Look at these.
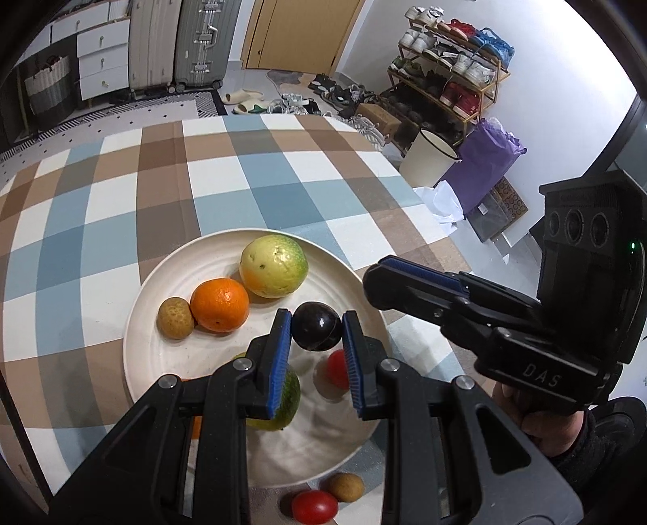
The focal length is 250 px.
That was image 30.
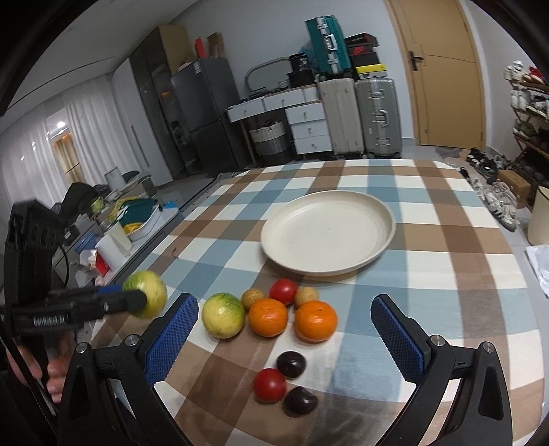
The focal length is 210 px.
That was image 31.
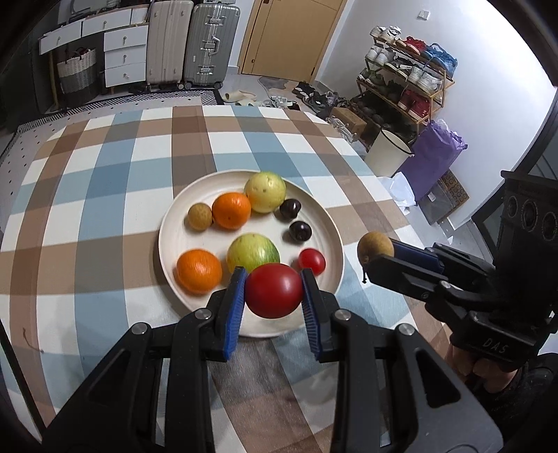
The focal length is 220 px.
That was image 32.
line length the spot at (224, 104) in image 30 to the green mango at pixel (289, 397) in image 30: 59.3 inches
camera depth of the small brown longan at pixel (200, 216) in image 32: 8.3 inches
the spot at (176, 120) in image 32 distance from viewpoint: 13.8 inches
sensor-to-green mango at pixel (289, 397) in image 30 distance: 4.8 inches
